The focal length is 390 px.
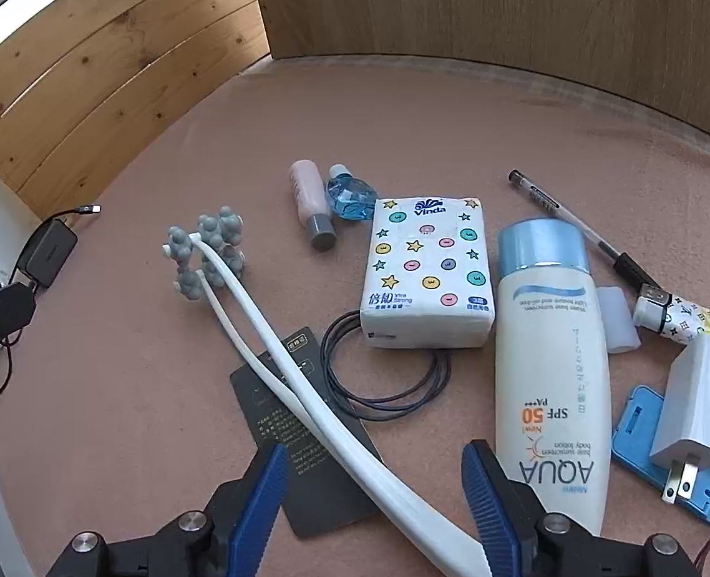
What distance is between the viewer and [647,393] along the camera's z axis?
125 millimetres

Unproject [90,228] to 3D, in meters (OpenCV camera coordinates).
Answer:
(-0.285, -0.076, 0.344)

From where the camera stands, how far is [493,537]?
0.231 feet

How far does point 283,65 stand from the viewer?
0.439 m

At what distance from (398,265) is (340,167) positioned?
111 millimetres

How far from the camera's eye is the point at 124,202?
34.5cm

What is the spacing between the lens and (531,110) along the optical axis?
257mm

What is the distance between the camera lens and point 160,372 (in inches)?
8.06

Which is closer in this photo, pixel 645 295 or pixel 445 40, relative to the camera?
pixel 645 295

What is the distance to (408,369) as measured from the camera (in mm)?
166

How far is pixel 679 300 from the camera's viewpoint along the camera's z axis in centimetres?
12.8

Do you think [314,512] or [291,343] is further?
[291,343]

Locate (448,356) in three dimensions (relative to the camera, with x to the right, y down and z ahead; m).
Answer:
(0.041, 0.029, 0.164)

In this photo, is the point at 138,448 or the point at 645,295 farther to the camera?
the point at 138,448

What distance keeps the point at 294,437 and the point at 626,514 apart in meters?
0.148

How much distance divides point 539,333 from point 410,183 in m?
0.136

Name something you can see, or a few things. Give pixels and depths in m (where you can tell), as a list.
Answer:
- AQUA sunscreen bottle [556, 377]: 0.121 m
- black card [303, 446]: 0.158 m
- white charger [696, 408]: 0.088 m
- white massager [309, 389]: 0.140 m
- tissue pack [428, 277]: 0.156 m
- pen [571, 221]

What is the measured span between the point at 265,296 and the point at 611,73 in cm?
34.4
